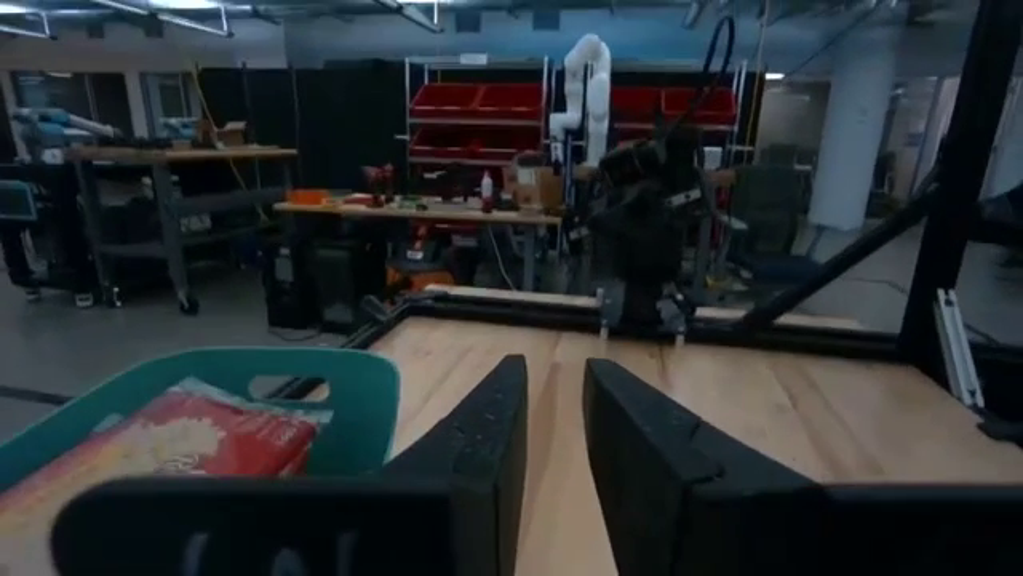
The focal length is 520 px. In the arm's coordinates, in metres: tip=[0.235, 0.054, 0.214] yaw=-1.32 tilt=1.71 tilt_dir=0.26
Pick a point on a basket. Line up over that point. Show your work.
Basket: at (344, 384)
Spot straight below the gripper: below the image
Error right in the image ≈ -0.137 m
Error up in the image ≈ 0.266 m
Image right, in the arm's axes = (cos(yaw), sin(yaw)) = (cos(-1.32), sin(-1.32)) = (0.248, -0.969)
Image up, in the arm's axes = (-sin(yaw), cos(yaw)) = (0.969, 0.248)
Move = error right · image right + error up · image up = -0.137 · (0.248, -0.969) + 0.266 · (0.969, 0.248) = (0.224, 0.199) m
Goal = tip + move = (0.235, 0.054) + (0.224, 0.199) = (0.459, 0.253) m
Length of the move = √(0.224² + 0.199²) = 0.300 m
Already lined up (within 0.02 m)? 0.300 ≥ 0.02, so no
